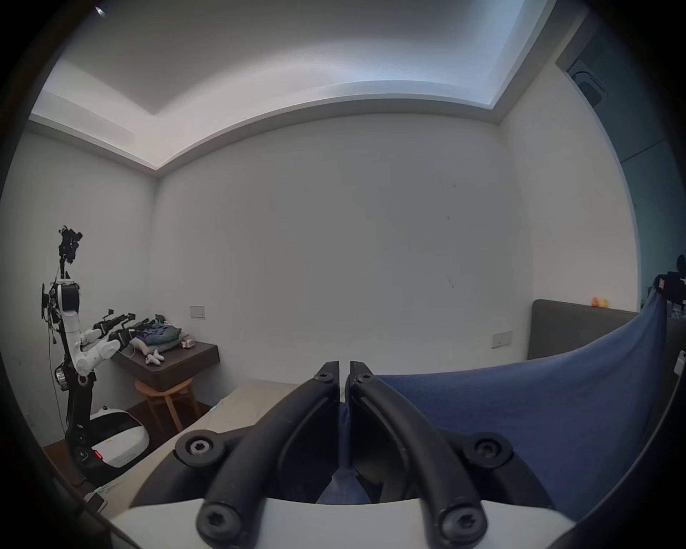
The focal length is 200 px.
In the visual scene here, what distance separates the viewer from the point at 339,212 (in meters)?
0.735

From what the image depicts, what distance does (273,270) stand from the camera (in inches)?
30.54

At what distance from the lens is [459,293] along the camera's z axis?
713 mm

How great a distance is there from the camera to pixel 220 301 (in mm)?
814

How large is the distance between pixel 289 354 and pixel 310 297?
271mm

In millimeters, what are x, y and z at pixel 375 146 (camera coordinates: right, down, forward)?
(127, -513, 699)

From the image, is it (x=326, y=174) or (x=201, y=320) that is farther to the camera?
(x=201, y=320)

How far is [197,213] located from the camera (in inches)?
31.33

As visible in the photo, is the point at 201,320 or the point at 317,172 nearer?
the point at 317,172

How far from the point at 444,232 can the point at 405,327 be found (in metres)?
0.392

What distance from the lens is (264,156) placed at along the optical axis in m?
0.746

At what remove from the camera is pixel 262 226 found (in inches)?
30.21

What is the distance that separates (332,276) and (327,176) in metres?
0.388

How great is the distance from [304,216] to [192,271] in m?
0.627

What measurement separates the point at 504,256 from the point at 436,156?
0.503 metres

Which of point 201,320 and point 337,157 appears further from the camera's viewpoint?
point 201,320

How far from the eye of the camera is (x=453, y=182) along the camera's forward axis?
682 mm

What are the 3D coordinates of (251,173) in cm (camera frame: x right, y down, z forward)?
(-40.0, -44.5, 75.6)

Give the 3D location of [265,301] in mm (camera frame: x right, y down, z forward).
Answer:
(-320, 105, 789)

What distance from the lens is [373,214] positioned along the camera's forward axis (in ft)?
2.373

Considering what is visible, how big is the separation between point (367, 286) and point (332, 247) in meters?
0.193
